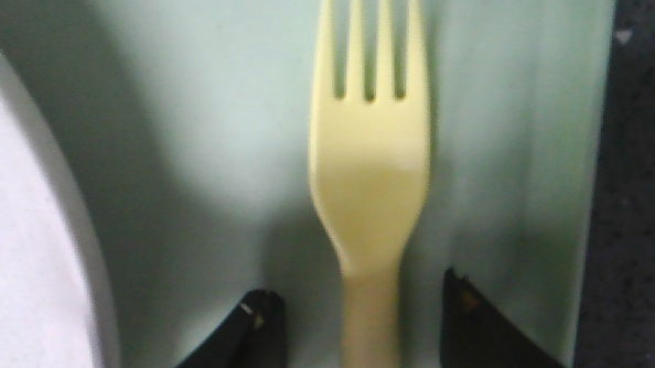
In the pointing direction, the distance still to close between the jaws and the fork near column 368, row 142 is 1.0 cm.
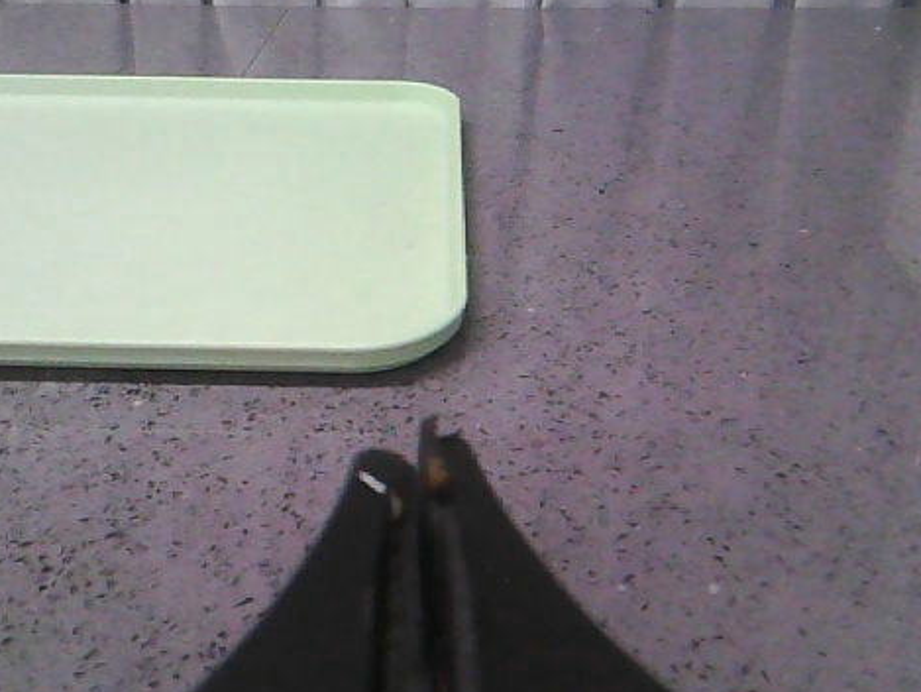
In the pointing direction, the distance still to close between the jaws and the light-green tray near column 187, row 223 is 25.8 cm.
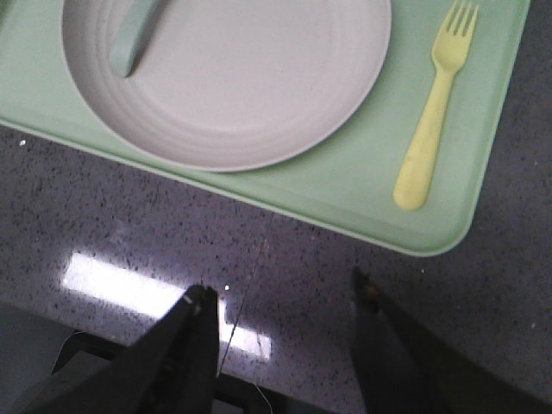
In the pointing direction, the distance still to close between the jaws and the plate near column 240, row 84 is 22.3 cm.
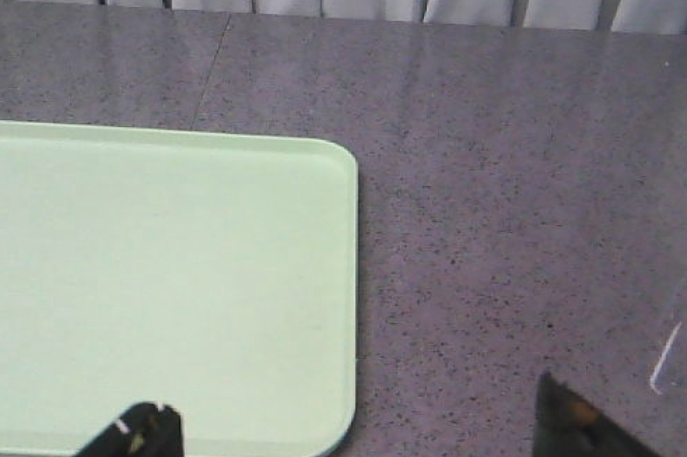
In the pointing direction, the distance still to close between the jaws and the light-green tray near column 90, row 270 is 27.1 cm.
